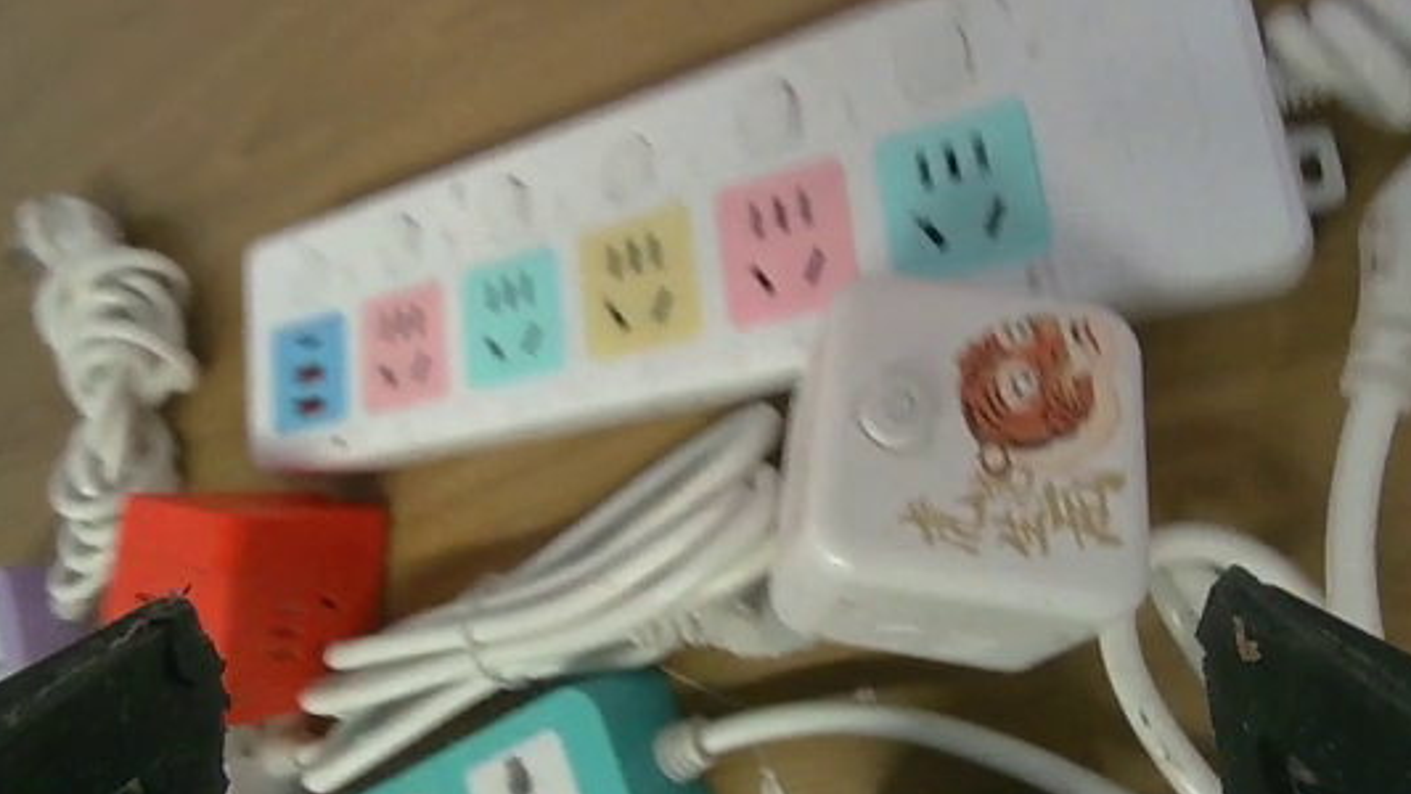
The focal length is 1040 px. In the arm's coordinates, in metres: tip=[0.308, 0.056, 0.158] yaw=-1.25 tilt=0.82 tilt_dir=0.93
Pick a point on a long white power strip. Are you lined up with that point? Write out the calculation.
Long white power strip: pixel (1052, 117)
Where the gripper would land if lowered straight down: (979, 583)
Gap right in the image ~ 0.007 m
Gap up in the image ~ 0.088 m
Image right, in the arm's axes = (cos(yaw), sin(yaw)) = (cos(-1.25), sin(-1.25)) = (0.315, -0.949)
Image up, in the arm's axes = (-sin(yaw), cos(yaw)) = (0.949, 0.315)
Move = gap right * image right + gap up * image up = 0.007 * (0.315, -0.949) + 0.088 * (0.949, 0.315) = (0.086, 0.021) m
New position = tip + move = (0.308, 0.056) + (0.086, 0.021) = (0.394, 0.077) m
Distance to move = sqrt(0.086**2 + 0.021**2) = 0.089 m
Lined up (within 0.02 m)? 0.089 >= 0.02, so no
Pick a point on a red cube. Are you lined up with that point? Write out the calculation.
Red cube: pixel (279, 570)
Where the gripper would land if lowered straight down: (979, 583)
Gap right in the image ~ -0.215 m
Gap up in the image ~ -0.007 m
Image right, in the arm's axes = (cos(yaw), sin(yaw)) = (cos(-1.25), sin(-1.25)) = (0.315, -0.949)
Image up, in the arm's axes = (-sin(yaw), cos(yaw)) = (0.949, 0.315)
Move = gap right * image right + gap up * image up = -0.215 * (0.315, -0.949) + (-0.007) * (0.949, 0.315) = (-0.074, 0.202) m
New position = tip + move = (0.308, 0.056) + (-0.074, 0.202) = (0.234, 0.258) m
Distance to move = sqrt((-0.074)**2 + 0.202**2) = 0.215 m
Lined up (within 0.02 m)? 0.215 >= 0.02, so no
